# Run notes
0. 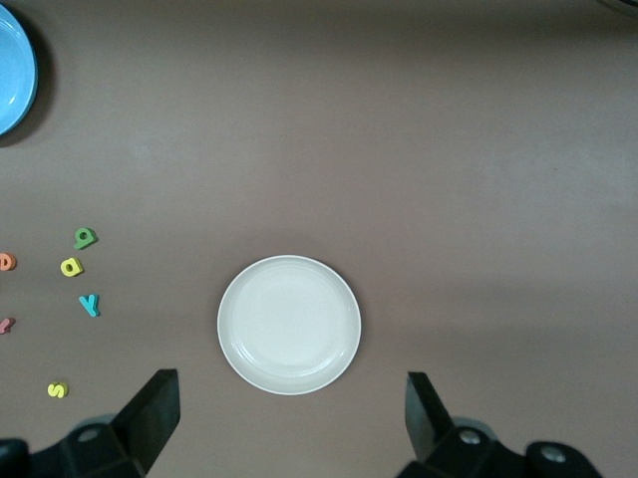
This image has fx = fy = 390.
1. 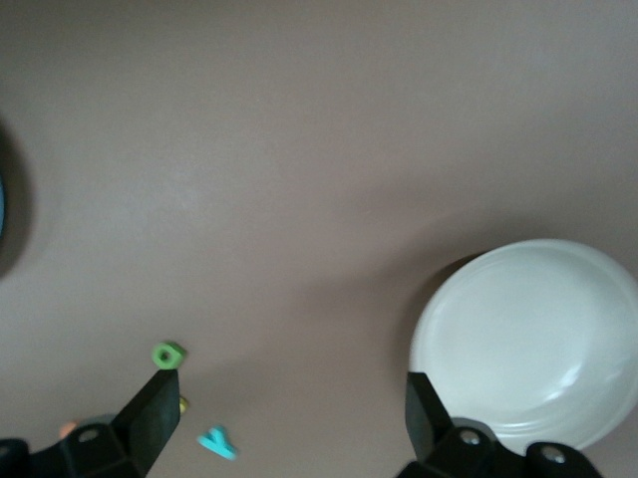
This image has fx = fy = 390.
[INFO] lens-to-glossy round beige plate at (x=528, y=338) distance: 34 centimetres
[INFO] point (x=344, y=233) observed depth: 34 centimetres
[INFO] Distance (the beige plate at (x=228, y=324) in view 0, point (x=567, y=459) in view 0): 49 centimetres
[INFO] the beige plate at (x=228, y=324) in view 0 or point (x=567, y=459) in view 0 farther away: The beige plate at (x=228, y=324) in view 0
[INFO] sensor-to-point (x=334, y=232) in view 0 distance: 54 centimetres
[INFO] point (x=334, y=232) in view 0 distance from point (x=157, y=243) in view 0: 25 centimetres
